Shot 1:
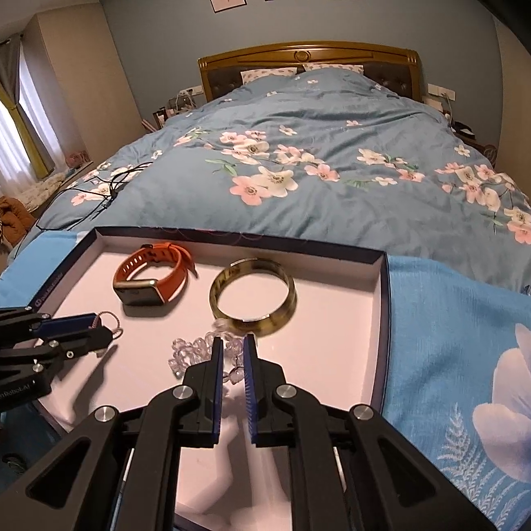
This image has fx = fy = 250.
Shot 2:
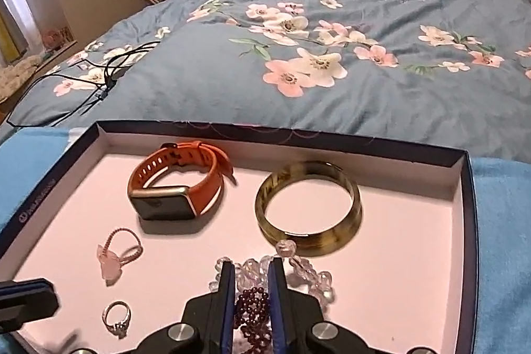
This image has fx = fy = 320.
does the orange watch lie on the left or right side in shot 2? left
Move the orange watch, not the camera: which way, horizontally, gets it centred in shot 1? right
